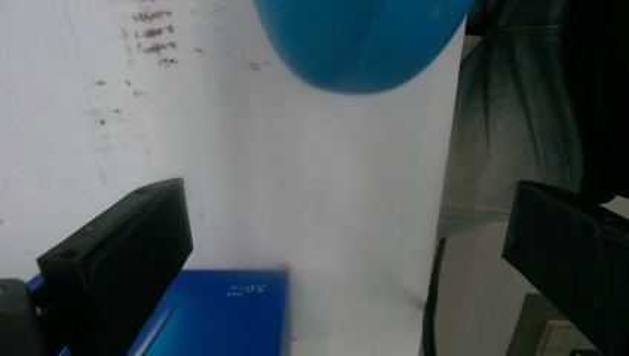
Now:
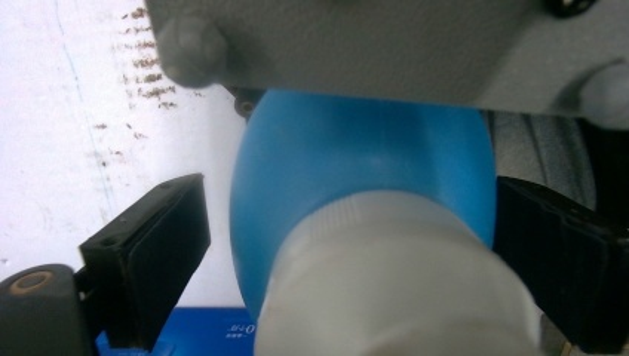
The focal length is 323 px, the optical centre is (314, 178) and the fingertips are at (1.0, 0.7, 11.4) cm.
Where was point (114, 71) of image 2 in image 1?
[113, 25]
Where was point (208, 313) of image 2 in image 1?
[208, 275]
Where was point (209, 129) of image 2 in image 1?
[211, 88]
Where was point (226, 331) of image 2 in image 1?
[225, 290]
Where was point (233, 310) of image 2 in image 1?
[233, 272]
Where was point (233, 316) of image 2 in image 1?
[232, 276]
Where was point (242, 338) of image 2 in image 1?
[243, 297]
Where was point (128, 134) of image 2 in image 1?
[127, 91]
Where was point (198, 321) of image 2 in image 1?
[198, 282]
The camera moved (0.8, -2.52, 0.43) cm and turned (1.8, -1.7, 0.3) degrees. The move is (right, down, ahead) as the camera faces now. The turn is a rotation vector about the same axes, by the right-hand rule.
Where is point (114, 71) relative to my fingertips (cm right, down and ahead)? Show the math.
Same point in image 1: (113, 25)
Lens distortion: small
Corrected for the turn = (113, 25) rotated by (-1.8, 1.7, -0.3) degrees = (128, 41)
Disparity in y = 41 - 71 = -30 px
Pixels from centre = 41 - 178 = -137 px
Depth = (focal length * move down - pixels from centre * move ahead) / disparity = (323 * (-2.52) - (-137) * 0.43) / (-30) = (-813.96 - (-58.91)) / (-30) = -755.05 / (-30) = 25.2 cm
Right of the camera ≈ -15.8 cm
Down from the camera ≈ -8.4 cm
From the fingertips = (right, down, depth) - fingertips = (-15.8, -8.4, 25.2) - (1.0, 0.7, 11.4) = (-16.8, -9.1, 13.8) cm
Is that point where the fingertips would close? no
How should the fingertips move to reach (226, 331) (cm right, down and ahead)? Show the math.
Same point in image 1: (225, 290)
Lens distortion: small
Corrected for the turn = (225, 290) rotated by (-1.8, 1.7, -0.3) degrees = (235, 301)
Disparity in y = 301 - 331 = -30 px
Pixels from centre = 301 - 178 = 123 px
Depth = (focal length * move down - pixels from centre * move ahead) / disparity = (323 * (-2.52) - 123 * 0.43) / (-30) = (-813.96 - 52.89) / (-30) = -866.85 / (-30) = 28.9 cm
Right of the camera ≈ -8.0 cm
Down from the camera ≈ 13.8 cm
From the fingertips = (right, down, depth) - fingertips = (-8.0, 13.8, 28.9) - (1.0, 0.7, 11.4) = (-9.0, 13.1, 17.5) cm
Is that point where the fingertips would close? no
